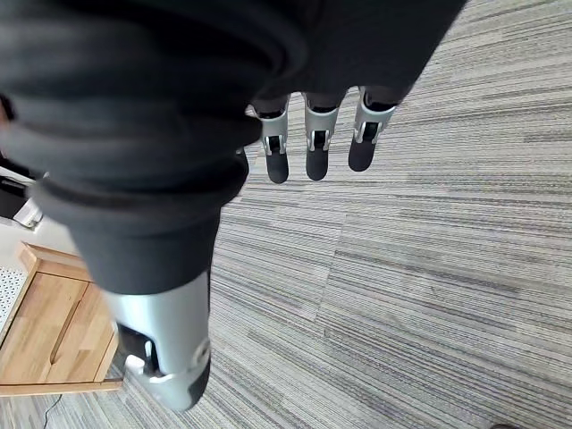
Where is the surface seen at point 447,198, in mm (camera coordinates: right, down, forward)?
(341, -57, 552)

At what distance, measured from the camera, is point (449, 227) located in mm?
533

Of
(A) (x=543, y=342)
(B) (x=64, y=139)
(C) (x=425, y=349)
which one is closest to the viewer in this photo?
(B) (x=64, y=139)

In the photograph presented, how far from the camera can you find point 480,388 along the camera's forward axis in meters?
0.424

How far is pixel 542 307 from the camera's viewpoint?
0.415 m

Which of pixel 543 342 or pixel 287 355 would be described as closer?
pixel 543 342

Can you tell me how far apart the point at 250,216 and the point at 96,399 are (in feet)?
2.743

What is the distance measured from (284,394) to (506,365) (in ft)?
1.330

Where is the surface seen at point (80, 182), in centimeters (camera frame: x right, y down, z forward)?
(-3.6, -0.8, 5.3)

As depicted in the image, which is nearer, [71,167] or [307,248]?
[71,167]

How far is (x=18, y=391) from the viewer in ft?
2.461

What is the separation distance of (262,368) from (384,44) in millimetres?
711

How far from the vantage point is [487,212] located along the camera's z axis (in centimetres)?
50.4

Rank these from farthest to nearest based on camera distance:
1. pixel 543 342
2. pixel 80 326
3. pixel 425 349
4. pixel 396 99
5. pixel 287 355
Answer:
pixel 80 326
pixel 287 355
pixel 425 349
pixel 543 342
pixel 396 99

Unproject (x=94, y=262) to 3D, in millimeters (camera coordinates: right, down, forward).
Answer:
(-39, 7, 62)

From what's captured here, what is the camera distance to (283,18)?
5.1 cm

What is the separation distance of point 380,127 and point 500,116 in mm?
576

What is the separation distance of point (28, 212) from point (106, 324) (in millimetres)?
638

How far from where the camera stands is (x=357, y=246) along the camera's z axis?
63.0 centimetres

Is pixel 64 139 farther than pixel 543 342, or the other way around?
pixel 543 342

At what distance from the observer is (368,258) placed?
0.605m

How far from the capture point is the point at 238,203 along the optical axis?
957 mm
